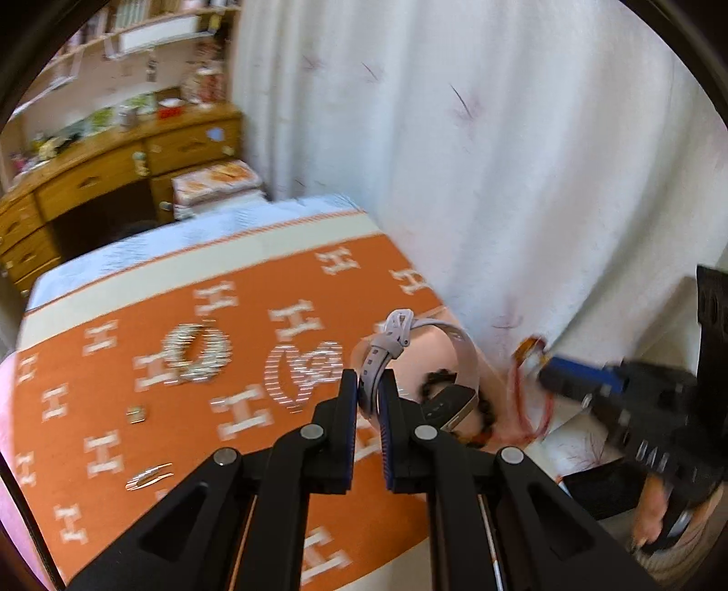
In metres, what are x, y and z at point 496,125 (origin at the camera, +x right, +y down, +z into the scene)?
(0.139, -0.190, 0.220)

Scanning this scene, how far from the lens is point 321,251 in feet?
1.30

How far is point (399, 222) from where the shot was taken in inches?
16.25

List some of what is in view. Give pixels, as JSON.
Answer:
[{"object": "slim silver clip", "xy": [149, 477]}]

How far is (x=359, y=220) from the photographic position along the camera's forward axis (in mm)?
468

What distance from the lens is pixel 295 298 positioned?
0.33 metres

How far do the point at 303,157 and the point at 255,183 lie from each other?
0.601ft

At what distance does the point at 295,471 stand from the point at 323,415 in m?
0.03

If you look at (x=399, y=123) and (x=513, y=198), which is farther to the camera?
(x=399, y=123)

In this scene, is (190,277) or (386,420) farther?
(190,277)

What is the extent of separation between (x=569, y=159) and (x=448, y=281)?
0.770ft

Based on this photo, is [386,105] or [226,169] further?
[226,169]

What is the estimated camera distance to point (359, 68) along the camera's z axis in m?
0.37

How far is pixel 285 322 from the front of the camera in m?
0.31

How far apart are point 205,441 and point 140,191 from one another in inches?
38.66

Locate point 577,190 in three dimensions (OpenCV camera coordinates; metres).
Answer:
(0.190, -0.104, 0.177)

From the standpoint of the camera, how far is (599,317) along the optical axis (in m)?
0.19

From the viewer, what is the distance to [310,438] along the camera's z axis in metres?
0.07
